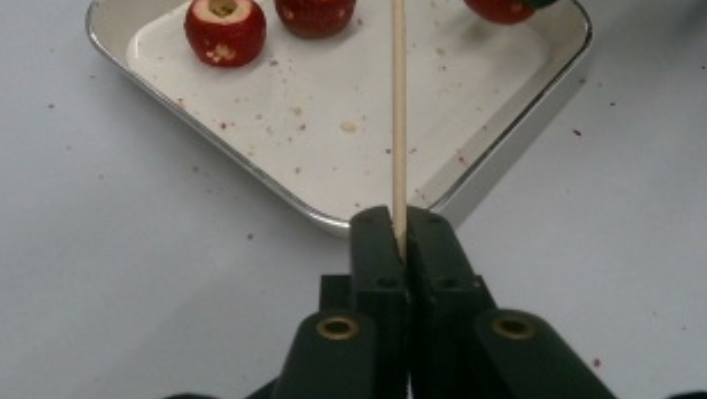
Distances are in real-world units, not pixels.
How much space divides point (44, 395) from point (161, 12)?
0.151m

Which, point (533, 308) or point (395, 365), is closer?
point (395, 365)

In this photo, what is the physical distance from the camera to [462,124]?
0.184 m

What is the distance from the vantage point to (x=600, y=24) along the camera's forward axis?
0.229m

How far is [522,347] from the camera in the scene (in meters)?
0.065

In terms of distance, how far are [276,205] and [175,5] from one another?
0.107m

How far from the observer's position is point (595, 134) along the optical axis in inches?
7.49

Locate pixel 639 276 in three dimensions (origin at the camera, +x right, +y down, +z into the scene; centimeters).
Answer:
(9.0, 2.4, 15.7)

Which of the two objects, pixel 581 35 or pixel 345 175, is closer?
pixel 345 175

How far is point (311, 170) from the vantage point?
0.167 m

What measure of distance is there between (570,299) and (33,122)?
0.619ft

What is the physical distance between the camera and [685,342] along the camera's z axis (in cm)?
14.5

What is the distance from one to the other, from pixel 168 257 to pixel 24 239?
0.045 m

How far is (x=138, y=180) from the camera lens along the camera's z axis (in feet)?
0.535

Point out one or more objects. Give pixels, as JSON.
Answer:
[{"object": "thin skewer", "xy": [398, 92]}]

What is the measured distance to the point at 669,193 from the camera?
177mm

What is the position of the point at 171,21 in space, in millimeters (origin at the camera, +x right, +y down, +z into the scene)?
(-74, -72, 204)

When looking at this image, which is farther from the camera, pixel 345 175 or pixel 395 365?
pixel 345 175
